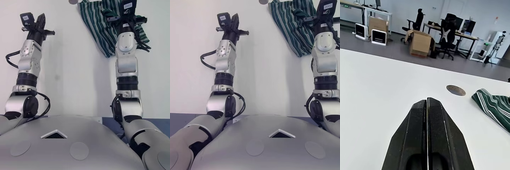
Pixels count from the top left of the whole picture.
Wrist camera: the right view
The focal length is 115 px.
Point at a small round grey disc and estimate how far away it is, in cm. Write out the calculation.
Position in the image: (456, 90)
Edge pixels: (446, 87), (466, 93)
Span in pixels = √((466 - 446)² + (93 - 87)²) = 21 px
Physical span ≈ 6.1 cm
Depth = focal length × physical span / span in pixels = 115 × 6.1 / 21 = 33.4 cm
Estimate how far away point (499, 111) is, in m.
0.274
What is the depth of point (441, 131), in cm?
6.1
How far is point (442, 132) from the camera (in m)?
0.060
